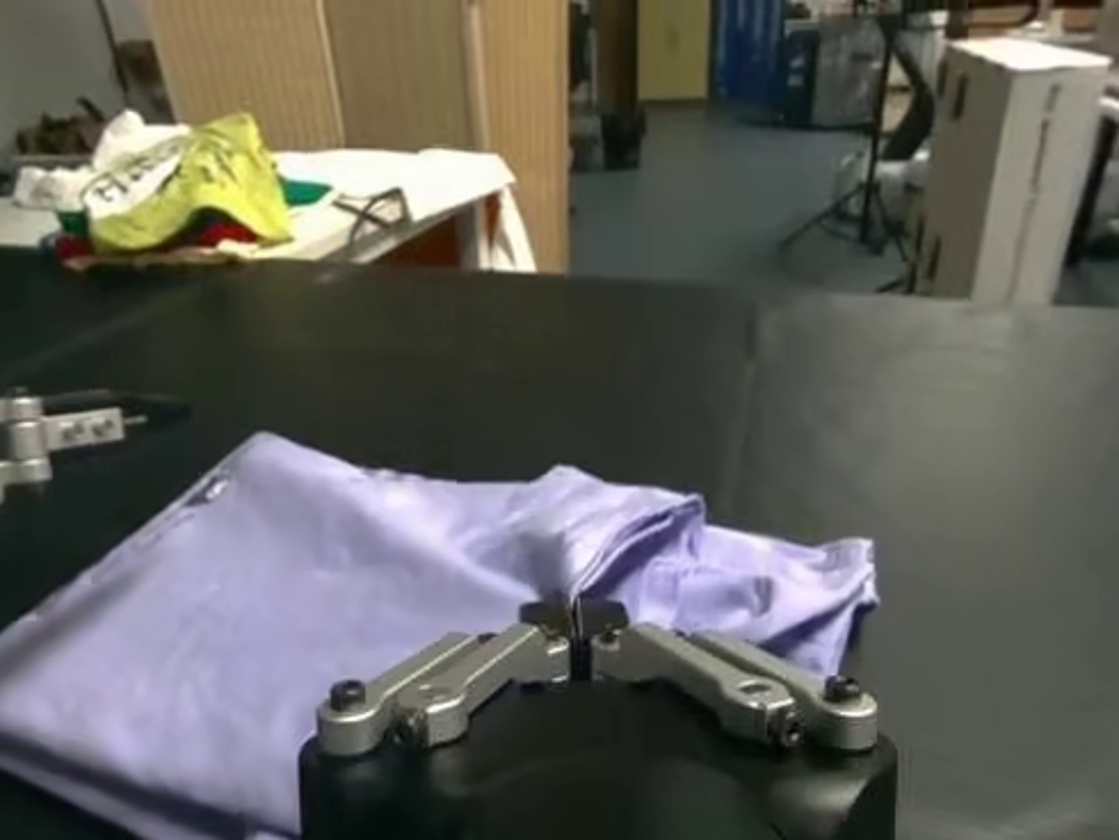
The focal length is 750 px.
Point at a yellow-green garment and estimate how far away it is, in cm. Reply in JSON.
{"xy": [147, 199], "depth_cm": 79.0}
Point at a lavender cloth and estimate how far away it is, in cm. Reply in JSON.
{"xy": [142, 699], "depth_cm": 24.3}
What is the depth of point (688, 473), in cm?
38.8
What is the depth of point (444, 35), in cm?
207.6
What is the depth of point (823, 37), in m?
5.44
